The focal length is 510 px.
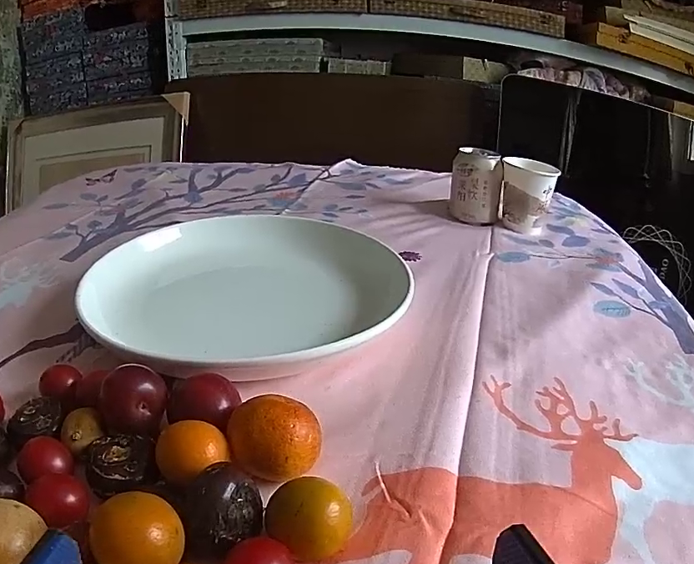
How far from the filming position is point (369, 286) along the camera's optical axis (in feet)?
1.381

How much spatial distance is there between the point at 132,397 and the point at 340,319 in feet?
0.583

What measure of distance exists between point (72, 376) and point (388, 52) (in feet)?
4.709

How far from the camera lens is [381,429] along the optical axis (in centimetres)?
28.3

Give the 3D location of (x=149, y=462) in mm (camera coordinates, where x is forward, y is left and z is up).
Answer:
(226, 96, -86)

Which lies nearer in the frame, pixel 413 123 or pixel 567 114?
pixel 567 114

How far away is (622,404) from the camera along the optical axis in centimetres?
31.2

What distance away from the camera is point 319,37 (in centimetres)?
142.9

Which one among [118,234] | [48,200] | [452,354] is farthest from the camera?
[48,200]

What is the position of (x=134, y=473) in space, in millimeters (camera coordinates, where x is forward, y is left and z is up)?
(217, 101, -89)

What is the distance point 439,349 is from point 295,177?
1.570ft

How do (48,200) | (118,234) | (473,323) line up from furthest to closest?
1. (48,200)
2. (118,234)
3. (473,323)

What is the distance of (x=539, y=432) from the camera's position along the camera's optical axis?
0.935 ft

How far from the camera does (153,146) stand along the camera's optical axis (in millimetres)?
1393

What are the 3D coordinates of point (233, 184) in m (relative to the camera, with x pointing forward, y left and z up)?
(0.743, 0.164, 0.148)

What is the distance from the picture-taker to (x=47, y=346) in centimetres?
34.6

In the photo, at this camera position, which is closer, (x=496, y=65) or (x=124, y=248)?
(x=124, y=248)

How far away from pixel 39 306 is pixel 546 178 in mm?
563

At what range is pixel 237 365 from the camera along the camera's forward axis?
27.7cm

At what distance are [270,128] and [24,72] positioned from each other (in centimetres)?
96.7

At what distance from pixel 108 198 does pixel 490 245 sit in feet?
1.738

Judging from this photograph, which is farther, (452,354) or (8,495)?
(452,354)

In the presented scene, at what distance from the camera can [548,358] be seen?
0.358 m
